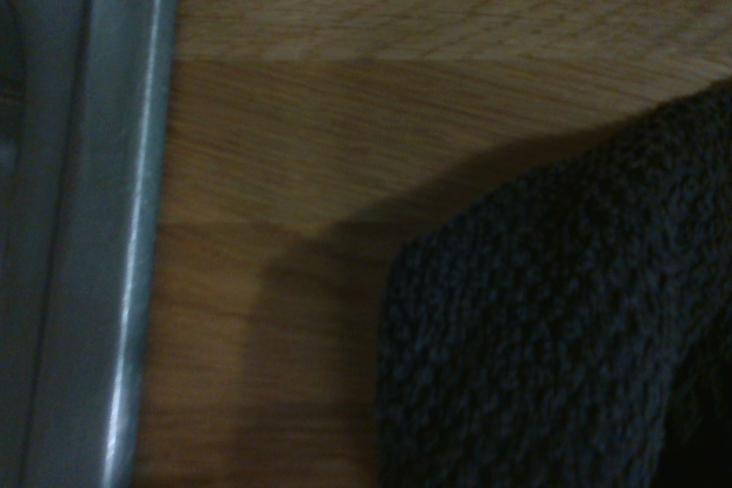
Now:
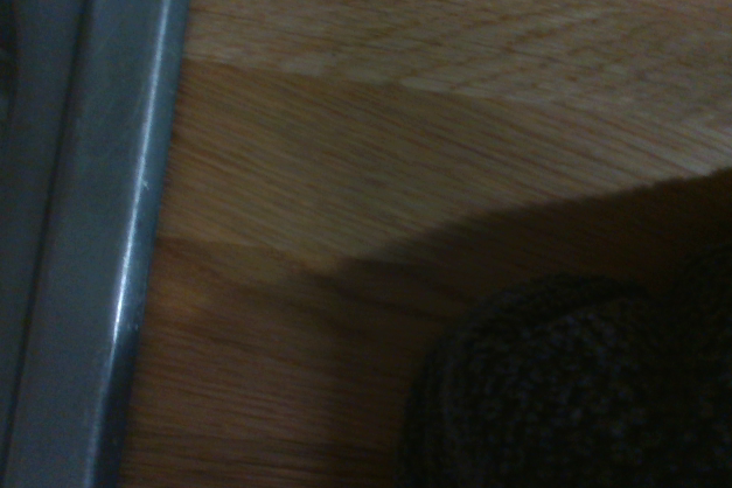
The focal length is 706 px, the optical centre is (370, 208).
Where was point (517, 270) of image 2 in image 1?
hidden
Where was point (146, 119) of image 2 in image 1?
[141, 115]
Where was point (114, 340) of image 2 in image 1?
[126, 318]
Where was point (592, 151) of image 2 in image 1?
[565, 96]
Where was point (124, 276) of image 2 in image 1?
[130, 258]
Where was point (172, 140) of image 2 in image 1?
[167, 134]
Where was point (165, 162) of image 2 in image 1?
[161, 154]
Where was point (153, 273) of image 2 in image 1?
[159, 257]
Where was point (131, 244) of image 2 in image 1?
[135, 229]
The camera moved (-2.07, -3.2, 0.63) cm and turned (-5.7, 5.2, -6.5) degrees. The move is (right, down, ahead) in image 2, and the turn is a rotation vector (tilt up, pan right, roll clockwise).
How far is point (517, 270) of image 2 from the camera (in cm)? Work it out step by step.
Same point in image 1: hidden, so can't triangulate
Estimated depth ≈ 20.0 cm
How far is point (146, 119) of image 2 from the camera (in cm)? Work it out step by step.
Same point in image 1: (141, 115)
Lens distortion: small
Corrected for the turn = (141, 115) rotated by (5.7, -5.2, 6.5) degrees = (79, 7)
Parallax in y = 7 − 119 = -112 px
Pixels from centre = 7 − 208 = -201 px
Depth = (focal length × move down − pixels from centre × move ahead) / parallax = (706 × (-3.2) − (-201) × 0.63) / (-112) = (-2259.2 − (-126.63)) / (-112) = -2132.57 / (-112) = 19.0 cm
